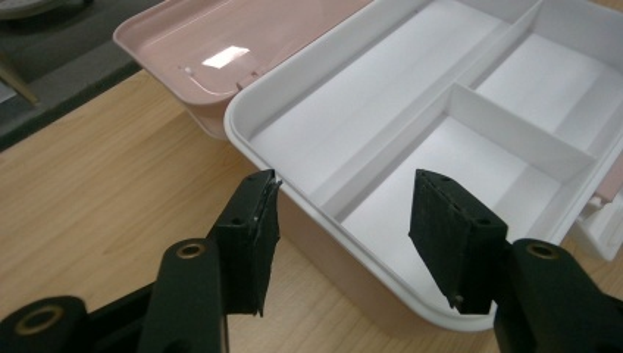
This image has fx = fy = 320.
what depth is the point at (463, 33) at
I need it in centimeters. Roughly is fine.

24 cm

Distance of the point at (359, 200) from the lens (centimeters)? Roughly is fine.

18 cm

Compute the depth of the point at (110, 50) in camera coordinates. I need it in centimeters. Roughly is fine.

133 cm

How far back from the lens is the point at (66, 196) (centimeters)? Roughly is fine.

30 cm

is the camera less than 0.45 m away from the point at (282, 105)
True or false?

true

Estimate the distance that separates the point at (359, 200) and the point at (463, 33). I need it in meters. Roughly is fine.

0.17 m

